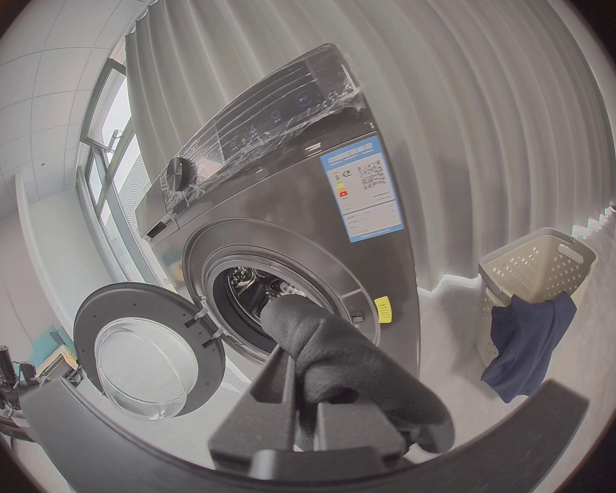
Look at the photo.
[INFO] farther item, point column 428, row 343 vs point column 221, row 197: point column 428, row 343
[INFO] point column 415, row 347 camera depth (cm): 26.6
[INFO] dist point column 177, row 179 to point column 428, row 343 (cm): 91.3
[INFO] farther of point column 438, row 229 and point column 177, row 179: point column 438, row 229
[INFO] depth at point column 177, row 269 (cm): 38.5
[INFO] point column 292, row 241 depth from viewpoint (cm): 25.2
